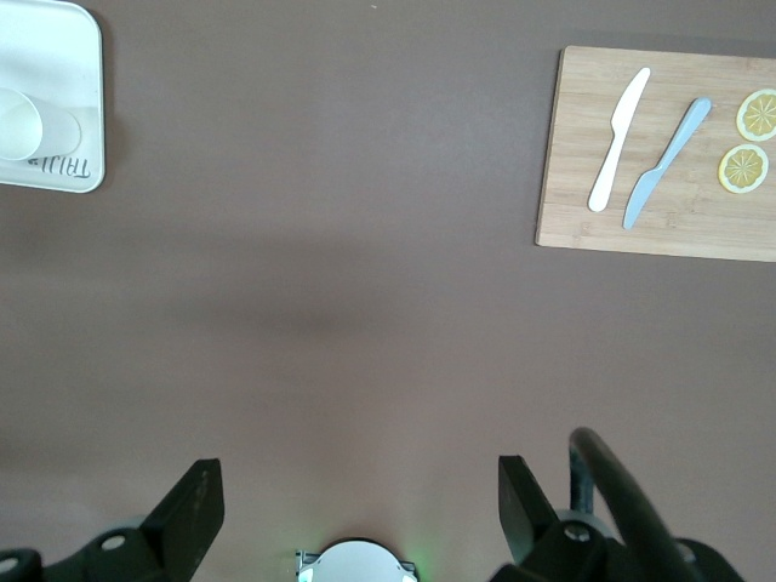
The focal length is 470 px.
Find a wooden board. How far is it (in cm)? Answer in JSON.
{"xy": [691, 217], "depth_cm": 59.5}
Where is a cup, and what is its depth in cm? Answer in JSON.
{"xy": [36, 130], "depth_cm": 55.8}
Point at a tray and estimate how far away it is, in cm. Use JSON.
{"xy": [50, 39], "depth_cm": 56.2}
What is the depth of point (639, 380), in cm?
65.7
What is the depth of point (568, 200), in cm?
59.1
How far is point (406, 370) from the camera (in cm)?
65.9
